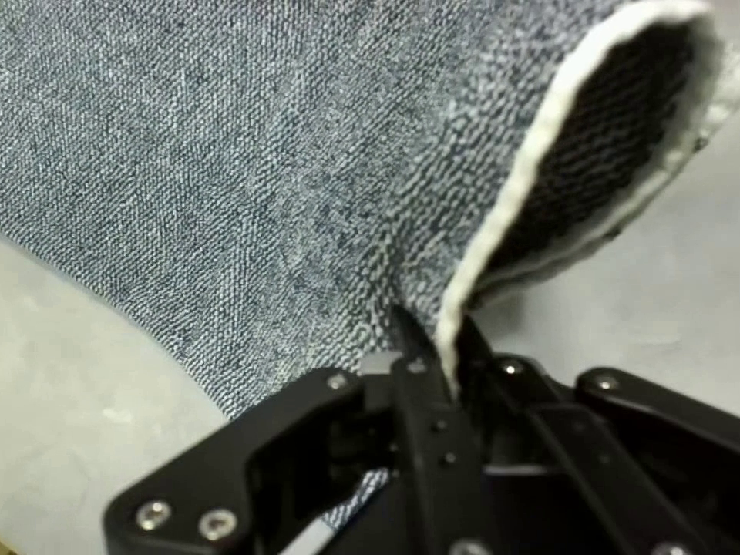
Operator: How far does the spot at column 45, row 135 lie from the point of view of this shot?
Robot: approx. 335 millimeters
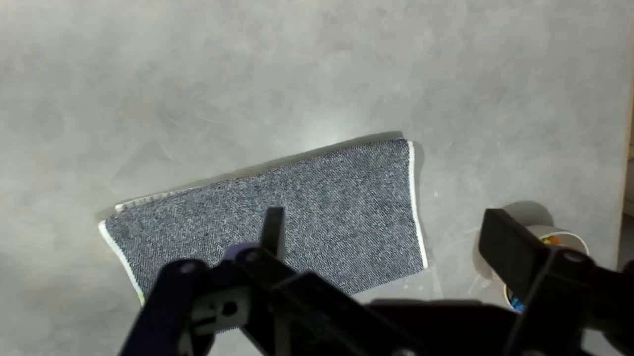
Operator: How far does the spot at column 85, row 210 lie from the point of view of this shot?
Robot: approx. 471 millimeters
